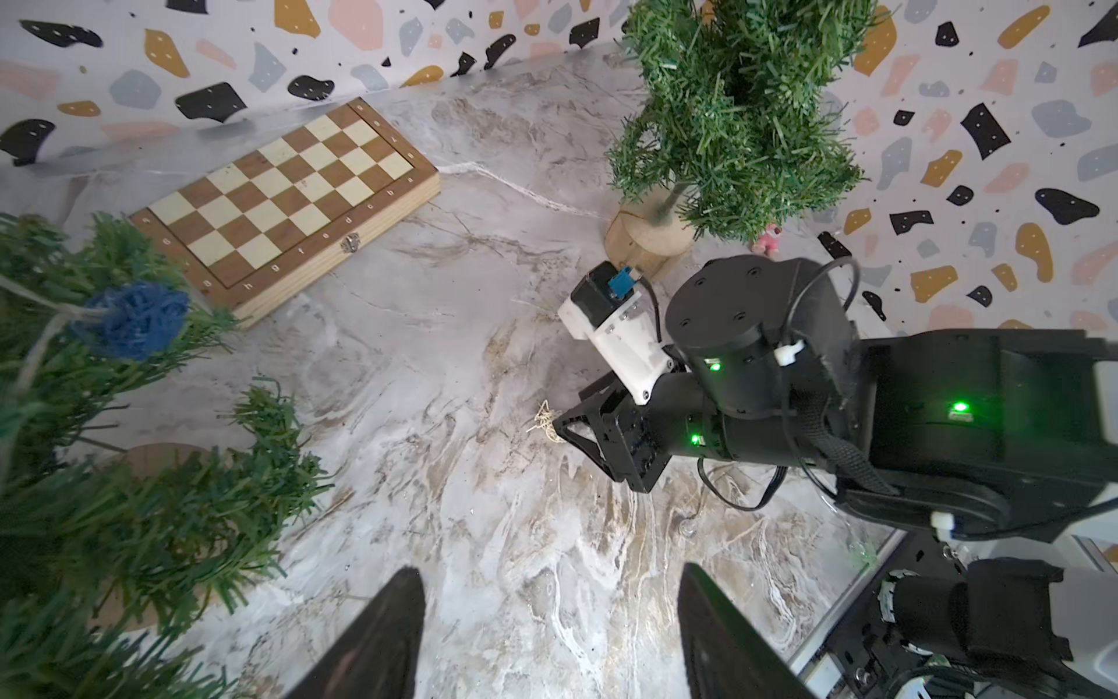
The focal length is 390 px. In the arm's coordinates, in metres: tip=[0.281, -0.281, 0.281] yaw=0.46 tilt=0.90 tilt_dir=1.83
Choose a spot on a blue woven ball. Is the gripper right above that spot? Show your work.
Blue woven ball: at (149, 309)
Where the gripper would land: (478, 556)
Gap right in the picture ≈ -0.146 m
Gap up in the picture ≈ 0.088 m
Picture right, in the arm's axes = (cos(yaw), sin(yaw)) = (cos(0.46), sin(0.46)) = (0.896, 0.444)
Picture up, in the arm's axes = (-sin(yaw), cos(yaw)) = (-0.444, 0.896)
Move = gap right × picture right + gap up × picture up = -0.146 × (0.896, 0.444) + 0.088 × (-0.444, 0.896) = (-0.170, 0.014) m
New position = tip + move = (0.281, -0.281) + (-0.170, 0.014) = (0.111, -0.267) m
Distance to move = √((-0.170)² + 0.014²) = 0.171 m
Lined up (within 0.02 m)? 0.171 ≥ 0.02, so no
